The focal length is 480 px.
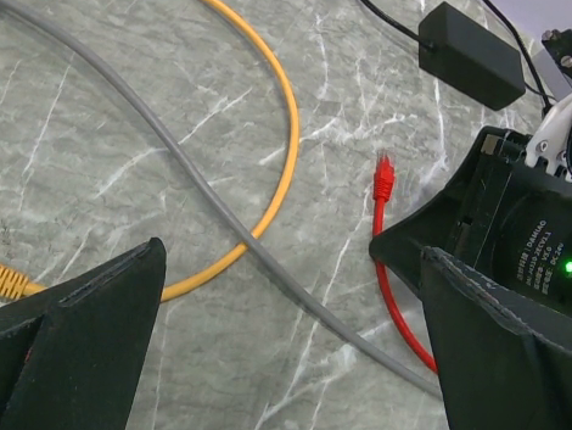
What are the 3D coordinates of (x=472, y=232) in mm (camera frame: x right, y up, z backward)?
(92, -8, -231)

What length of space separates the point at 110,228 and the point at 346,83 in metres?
0.217

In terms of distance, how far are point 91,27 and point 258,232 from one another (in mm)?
157

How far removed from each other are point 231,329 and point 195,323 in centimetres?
2.1

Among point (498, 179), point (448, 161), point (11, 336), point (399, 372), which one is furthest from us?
point (448, 161)

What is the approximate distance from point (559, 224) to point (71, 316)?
0.197 m

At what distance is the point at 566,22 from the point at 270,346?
0.542 metres

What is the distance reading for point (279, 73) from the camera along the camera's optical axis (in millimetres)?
325

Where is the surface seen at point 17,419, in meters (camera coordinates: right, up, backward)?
(-0.044, -0.033, -0.080)

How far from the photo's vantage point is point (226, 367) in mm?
254

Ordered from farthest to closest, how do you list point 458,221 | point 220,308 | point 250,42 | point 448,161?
1. point 448,161
2. point 250,42
3. point 220,308
4. point 458,221

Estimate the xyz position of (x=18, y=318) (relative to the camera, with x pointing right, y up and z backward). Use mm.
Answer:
(-48, -19, -89)

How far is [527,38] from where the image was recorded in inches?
22.30

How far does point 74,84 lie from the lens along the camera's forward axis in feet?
0.876

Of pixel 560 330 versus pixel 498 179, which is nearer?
pixel 560 330

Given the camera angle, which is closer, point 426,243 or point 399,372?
point 426,243

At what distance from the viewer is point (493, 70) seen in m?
0.423

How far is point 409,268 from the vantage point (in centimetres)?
29.0

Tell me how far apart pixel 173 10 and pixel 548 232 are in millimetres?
265

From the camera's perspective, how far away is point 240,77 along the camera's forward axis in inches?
12.80

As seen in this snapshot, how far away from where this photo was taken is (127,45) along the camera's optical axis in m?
0.291

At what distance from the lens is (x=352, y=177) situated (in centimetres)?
34.3
